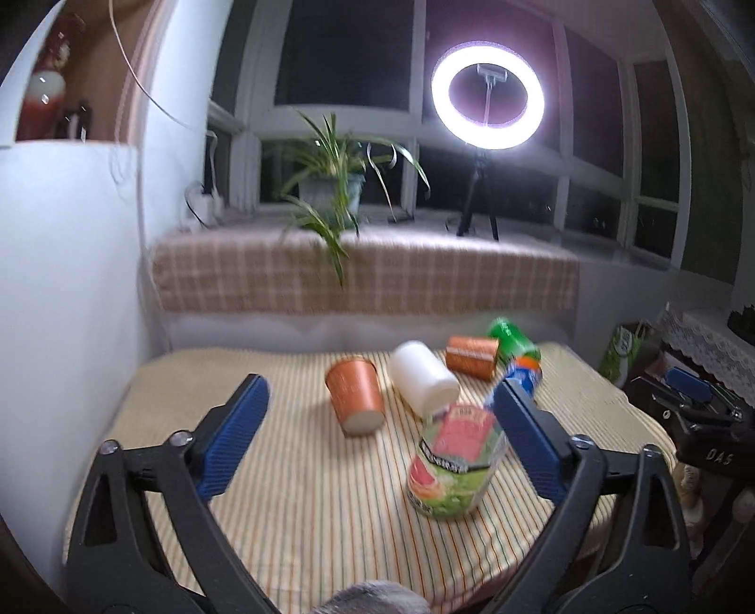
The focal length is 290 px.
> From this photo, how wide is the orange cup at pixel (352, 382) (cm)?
6.1cm
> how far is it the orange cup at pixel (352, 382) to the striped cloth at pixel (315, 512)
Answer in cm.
16.4cm
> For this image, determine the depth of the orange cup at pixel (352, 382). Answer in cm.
34.4cm
